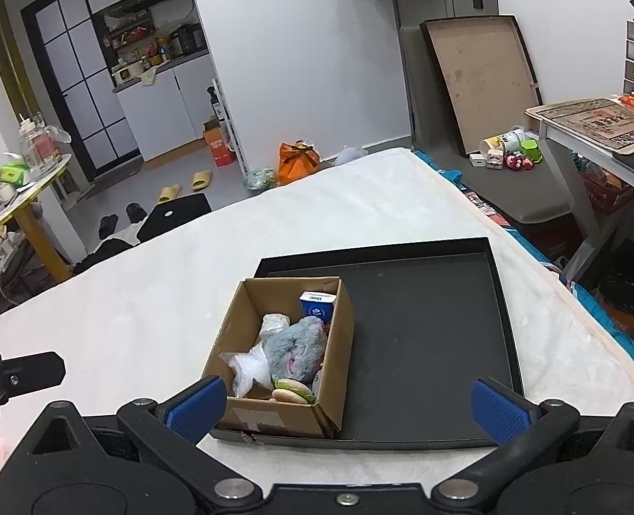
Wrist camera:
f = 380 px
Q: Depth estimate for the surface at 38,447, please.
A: Its depth is about 6.1cm.
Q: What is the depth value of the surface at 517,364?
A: Approximately 39.1cm.
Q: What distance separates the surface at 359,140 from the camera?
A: The surface at 359,140 sits about 180.1cm away.
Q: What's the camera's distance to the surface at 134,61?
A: Its depth is about 229.7cm.
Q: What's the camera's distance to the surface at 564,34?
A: About 70.7cm from the camera.
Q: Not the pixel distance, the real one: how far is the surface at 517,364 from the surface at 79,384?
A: Roughly 70.5cm in a straight line.
